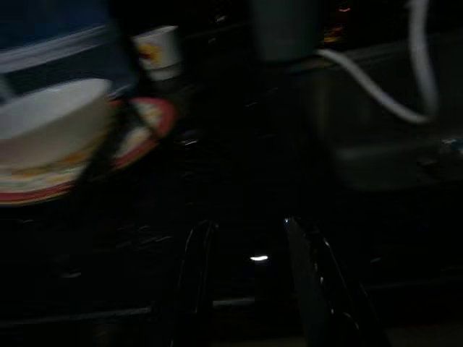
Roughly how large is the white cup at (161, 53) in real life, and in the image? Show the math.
Physical size ≈ 7.5 cm
Endpoints: (140, 60), (179, 48)
Size in pixels = √((179 - 140)² + (60 - 48)²) = 41 px
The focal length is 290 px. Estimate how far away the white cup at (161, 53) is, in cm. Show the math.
Depth = focal length · physical size / size in pixels = 290 · 7.5 / 41 = 53.0 cm
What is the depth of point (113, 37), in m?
0.493
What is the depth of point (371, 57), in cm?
52.1
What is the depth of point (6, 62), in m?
0.415
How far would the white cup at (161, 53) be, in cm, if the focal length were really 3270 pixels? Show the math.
Depth = focal length · physical size / size in pixels = 3270 · 7.5 / 41 = 598.2 cm
